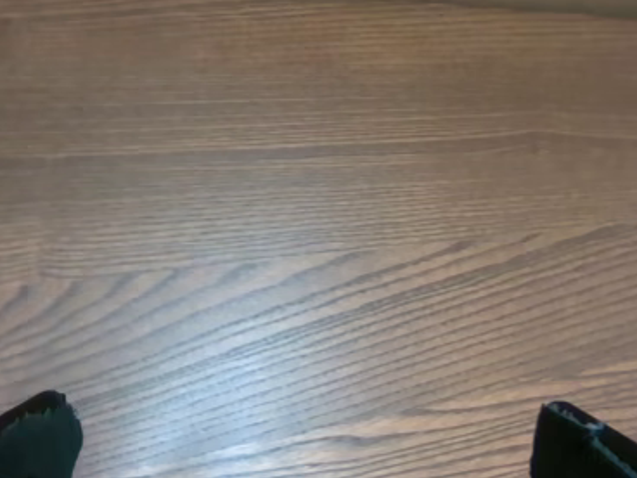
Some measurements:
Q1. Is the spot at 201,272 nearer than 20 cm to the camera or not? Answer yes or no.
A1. no

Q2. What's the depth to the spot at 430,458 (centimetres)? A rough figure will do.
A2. 39

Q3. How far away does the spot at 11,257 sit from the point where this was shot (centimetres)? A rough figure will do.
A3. 35

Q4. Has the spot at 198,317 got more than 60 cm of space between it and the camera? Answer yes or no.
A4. no

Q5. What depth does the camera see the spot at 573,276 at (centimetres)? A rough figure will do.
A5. 49

